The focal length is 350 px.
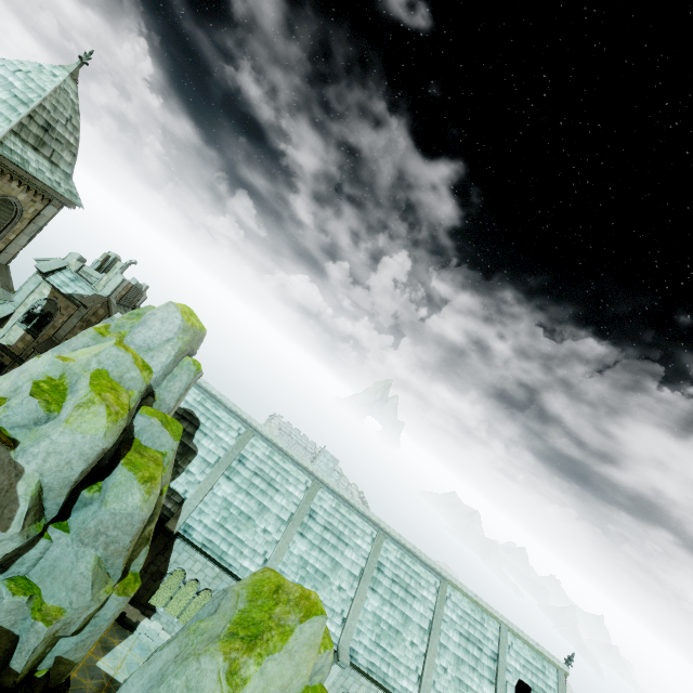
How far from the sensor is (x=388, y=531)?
25.3m

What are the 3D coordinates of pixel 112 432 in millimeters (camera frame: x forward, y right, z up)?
(10352, -7003, -2572)

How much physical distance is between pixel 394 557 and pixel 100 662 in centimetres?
1717

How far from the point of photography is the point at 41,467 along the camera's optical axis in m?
9.62

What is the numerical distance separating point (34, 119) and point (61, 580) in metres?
19.1

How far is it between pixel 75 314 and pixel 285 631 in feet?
92.1

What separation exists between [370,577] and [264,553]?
7419mm

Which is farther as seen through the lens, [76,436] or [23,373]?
[23,373]

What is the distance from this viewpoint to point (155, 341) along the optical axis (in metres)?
14.5

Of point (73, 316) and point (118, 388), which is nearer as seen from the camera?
point (118, 388)

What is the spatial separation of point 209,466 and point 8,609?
12187 millimetres

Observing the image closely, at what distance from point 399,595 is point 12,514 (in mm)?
22508

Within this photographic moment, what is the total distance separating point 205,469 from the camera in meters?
21.7

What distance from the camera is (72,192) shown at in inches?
744

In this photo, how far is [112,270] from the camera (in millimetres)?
32750

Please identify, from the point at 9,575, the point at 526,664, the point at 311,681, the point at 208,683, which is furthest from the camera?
the point at 526,664

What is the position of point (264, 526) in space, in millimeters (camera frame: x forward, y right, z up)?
(21609, -5098, -11244)

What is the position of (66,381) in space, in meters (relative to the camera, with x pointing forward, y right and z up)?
(11.27, -9.10, -1.14)

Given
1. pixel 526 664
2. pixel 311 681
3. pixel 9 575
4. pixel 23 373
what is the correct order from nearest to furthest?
pixel 9 575 < pixel 23 373 < pixel 311 681 < pixel 526 664

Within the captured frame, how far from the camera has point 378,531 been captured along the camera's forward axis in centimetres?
2502

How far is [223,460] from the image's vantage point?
22281mm

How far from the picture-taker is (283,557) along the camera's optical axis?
68.8ft

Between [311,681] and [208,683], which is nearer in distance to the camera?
[208,683]
